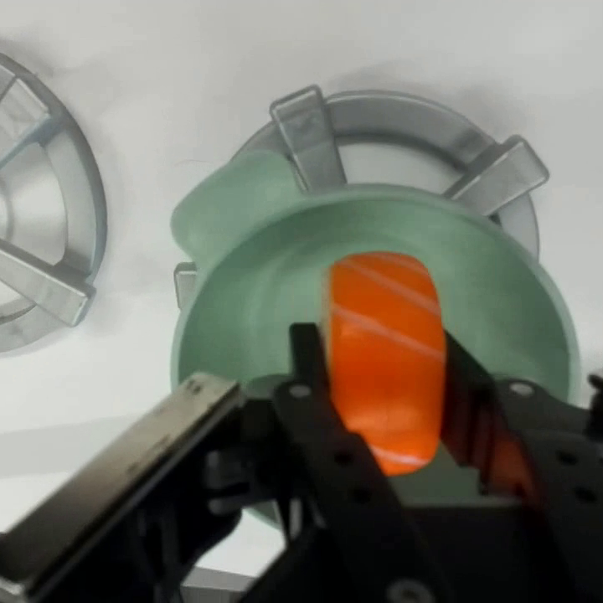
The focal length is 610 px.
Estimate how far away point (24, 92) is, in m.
0.213
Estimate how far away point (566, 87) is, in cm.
21.5
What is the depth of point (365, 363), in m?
0.144
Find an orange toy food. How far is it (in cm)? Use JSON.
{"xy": [384, 315], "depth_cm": 14.8}
